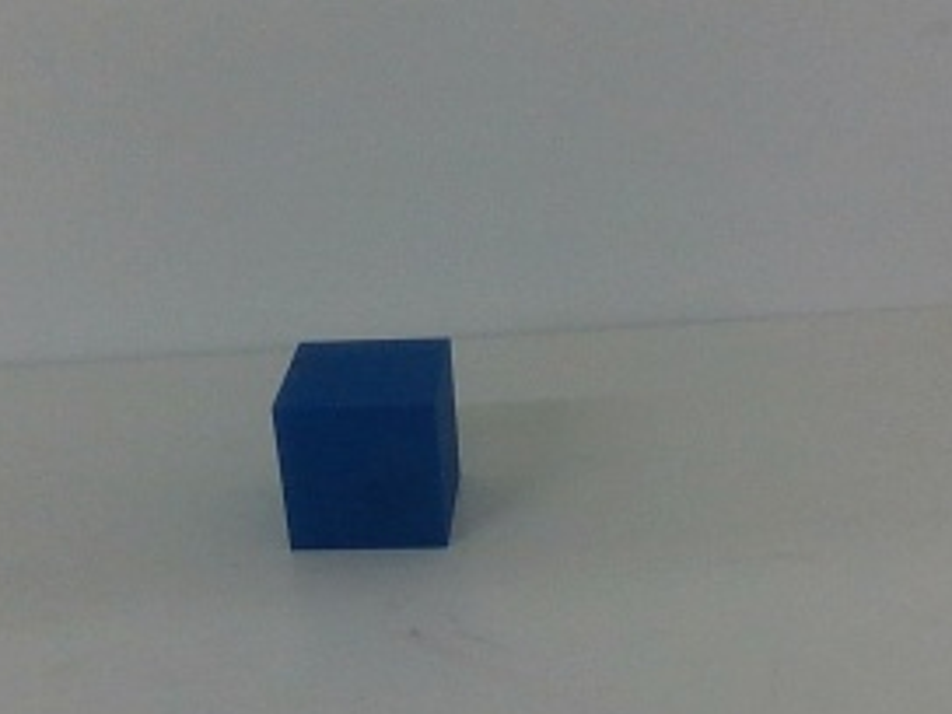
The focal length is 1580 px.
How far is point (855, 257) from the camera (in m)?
0.643
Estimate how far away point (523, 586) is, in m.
0.472
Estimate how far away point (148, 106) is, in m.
0.617
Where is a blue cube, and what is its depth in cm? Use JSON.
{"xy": [365, 400], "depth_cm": 47.1}
